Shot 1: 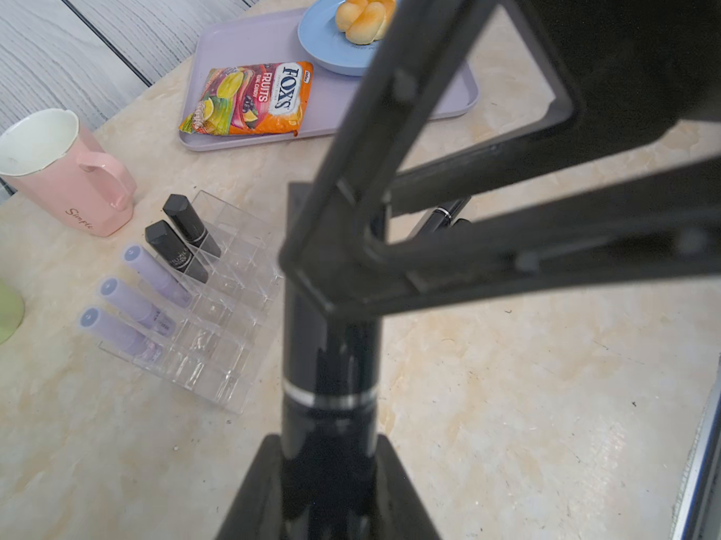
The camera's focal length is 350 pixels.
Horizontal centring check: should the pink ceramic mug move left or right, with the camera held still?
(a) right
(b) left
a
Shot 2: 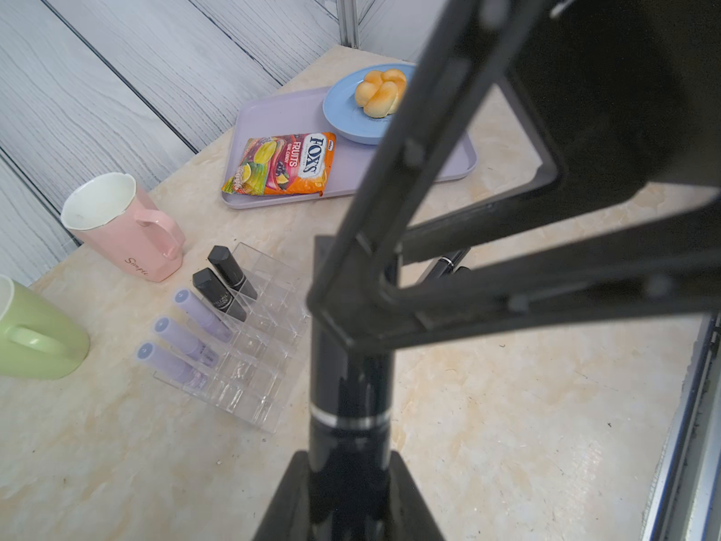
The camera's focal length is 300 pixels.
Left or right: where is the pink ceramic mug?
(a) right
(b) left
b
